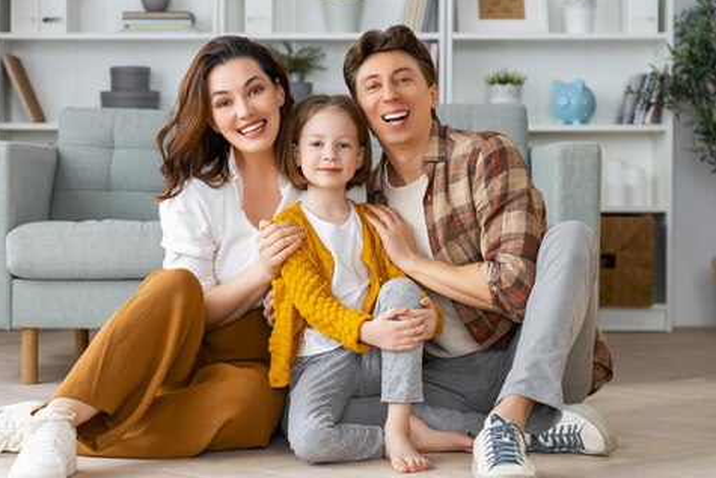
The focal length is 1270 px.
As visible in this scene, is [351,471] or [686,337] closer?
[351,471]

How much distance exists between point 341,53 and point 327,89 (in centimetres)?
15

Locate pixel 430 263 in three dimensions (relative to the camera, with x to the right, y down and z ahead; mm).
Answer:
(129, 43, 2281)

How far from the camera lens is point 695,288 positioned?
510 centimetres

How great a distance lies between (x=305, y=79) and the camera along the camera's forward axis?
496 centimetres

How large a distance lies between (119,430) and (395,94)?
77 centimetres

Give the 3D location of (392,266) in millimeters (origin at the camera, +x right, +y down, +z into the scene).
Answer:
(62, 49, 2295)

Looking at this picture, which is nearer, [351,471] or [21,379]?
[351,471]

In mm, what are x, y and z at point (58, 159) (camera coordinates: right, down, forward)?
(-904, -241, 3803)

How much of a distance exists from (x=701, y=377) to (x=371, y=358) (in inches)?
63.3

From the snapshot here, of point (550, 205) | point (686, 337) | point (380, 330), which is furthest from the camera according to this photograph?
point (686, 337)

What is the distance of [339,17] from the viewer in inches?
190

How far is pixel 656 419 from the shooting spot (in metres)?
2.83

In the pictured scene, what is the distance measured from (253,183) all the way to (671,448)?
948 millimetres

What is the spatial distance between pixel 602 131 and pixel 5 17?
235 cm

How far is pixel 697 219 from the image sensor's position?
5068 mm

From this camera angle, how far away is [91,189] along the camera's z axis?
382 centimetres

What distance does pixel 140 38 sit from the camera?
478 cm

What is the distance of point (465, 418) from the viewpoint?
235cm

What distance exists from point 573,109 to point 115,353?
3.07m

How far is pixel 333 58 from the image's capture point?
5.01 m

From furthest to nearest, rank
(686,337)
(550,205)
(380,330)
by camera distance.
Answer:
(686,337), (550,205), (380,330)

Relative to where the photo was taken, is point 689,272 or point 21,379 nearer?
point 21,379
